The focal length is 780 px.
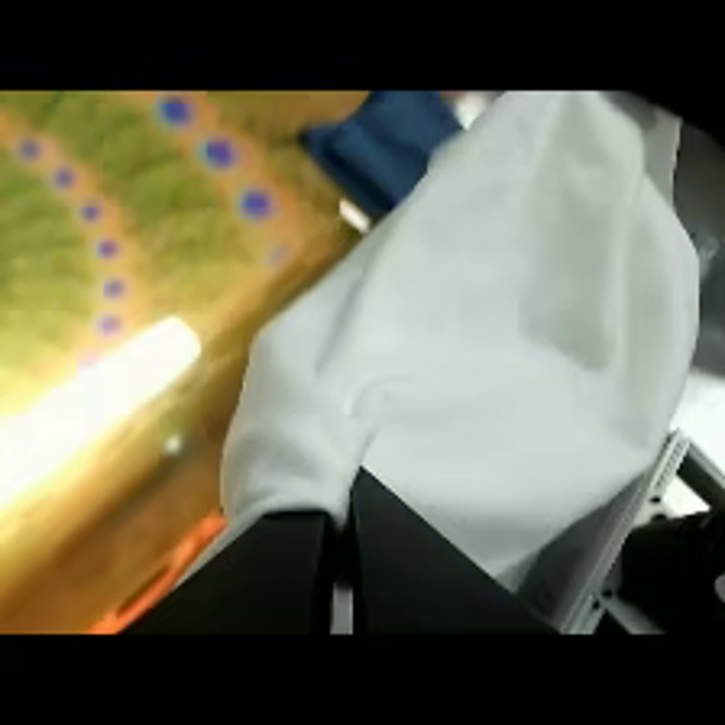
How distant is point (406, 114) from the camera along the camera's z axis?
0.880 metres

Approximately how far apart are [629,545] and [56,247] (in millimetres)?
577

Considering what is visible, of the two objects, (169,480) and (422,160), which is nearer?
(169,480)

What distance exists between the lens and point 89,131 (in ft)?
2.311

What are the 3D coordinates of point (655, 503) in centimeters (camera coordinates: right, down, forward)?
(31.7, 12.8, 77.4)

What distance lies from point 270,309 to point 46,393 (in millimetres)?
217

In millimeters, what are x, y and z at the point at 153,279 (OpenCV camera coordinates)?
(-157, -81, 663)

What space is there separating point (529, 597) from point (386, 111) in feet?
1.765

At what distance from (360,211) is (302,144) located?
3.68 inches

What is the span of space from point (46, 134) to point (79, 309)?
179 mm

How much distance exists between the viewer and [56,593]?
54.4cm

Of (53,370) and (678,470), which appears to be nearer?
(53,370)

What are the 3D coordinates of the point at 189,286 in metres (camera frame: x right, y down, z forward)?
(-0.131, -0.078, 0.686)

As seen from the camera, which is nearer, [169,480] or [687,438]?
[169,480]

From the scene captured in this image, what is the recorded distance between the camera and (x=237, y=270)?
0.714 meters

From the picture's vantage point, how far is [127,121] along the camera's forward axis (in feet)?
2.383

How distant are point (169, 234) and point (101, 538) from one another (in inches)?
10.89

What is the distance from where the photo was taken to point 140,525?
586mm

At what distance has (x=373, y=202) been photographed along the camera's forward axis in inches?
32.48

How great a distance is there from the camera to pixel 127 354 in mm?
626

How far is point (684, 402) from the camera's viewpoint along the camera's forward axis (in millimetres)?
877
